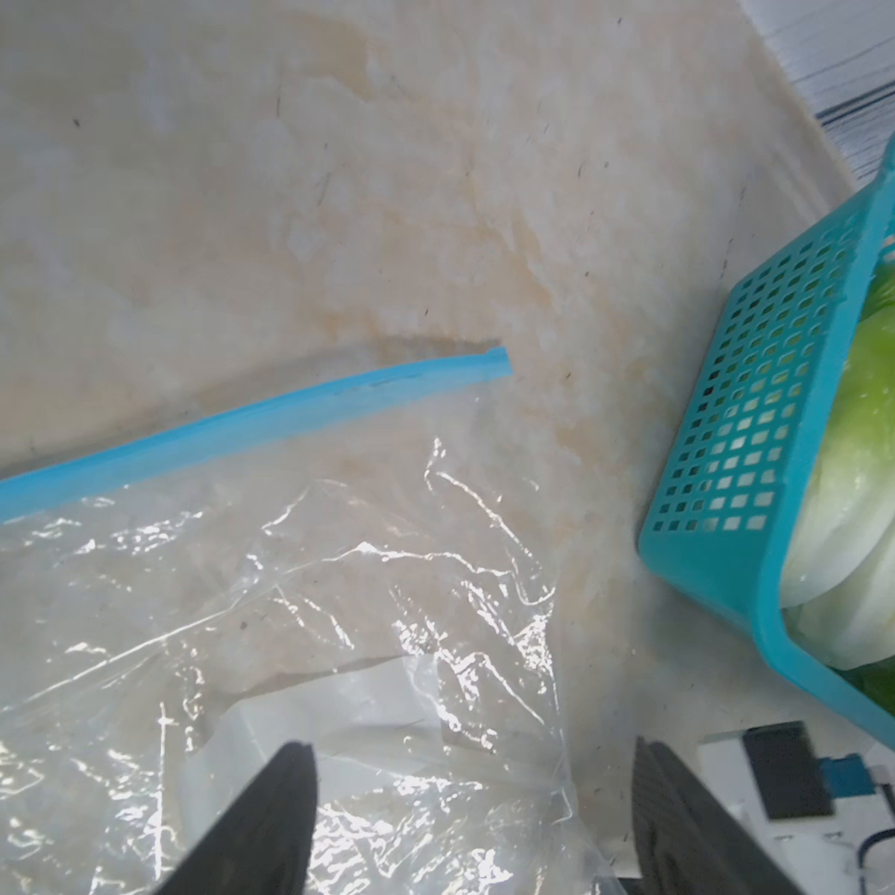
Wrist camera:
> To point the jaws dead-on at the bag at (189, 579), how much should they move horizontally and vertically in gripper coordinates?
The gripper should go 10.2 cm to the left and 3.0 cm down.
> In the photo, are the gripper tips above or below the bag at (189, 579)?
In the photo, the gripper tips are below the bag at (189, 579).
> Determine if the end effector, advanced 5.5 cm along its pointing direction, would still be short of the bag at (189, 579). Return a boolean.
true
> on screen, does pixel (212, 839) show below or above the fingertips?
In the picture, pixel (212, 839) is below the fingertips.
